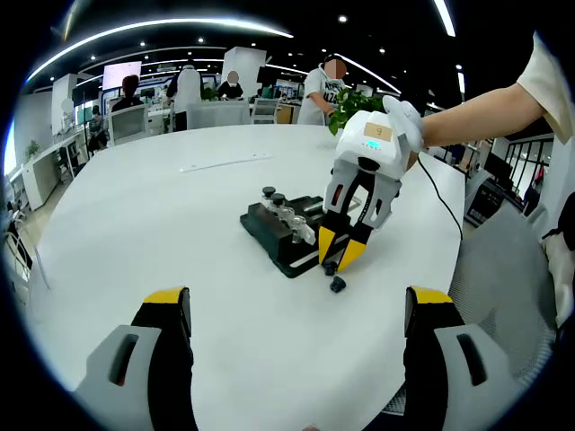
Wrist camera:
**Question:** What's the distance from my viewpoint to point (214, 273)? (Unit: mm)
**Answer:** approx. 207 millimeters

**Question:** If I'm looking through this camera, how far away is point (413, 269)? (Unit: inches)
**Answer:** approx. 9.7 inches

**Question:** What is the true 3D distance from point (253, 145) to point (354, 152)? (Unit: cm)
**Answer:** approx. 60.8 centimeters

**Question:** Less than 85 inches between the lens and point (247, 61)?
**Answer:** no

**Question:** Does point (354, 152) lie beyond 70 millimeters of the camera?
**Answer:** yes

